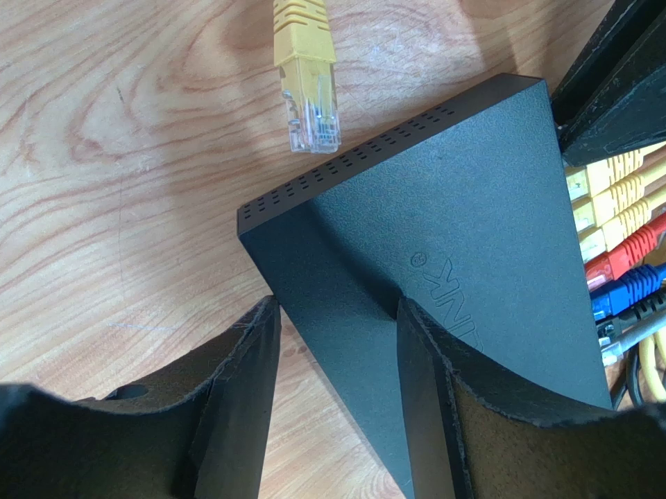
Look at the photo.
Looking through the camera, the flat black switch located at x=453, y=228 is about 0.142 meters away.
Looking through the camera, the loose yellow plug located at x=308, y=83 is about 0.114 meters away.
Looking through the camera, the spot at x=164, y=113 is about 0.136 meters away.
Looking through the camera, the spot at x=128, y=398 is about 0.068 meters away.
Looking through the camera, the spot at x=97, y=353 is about 0.165 meters away.
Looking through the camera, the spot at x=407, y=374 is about 0.119 meters away.
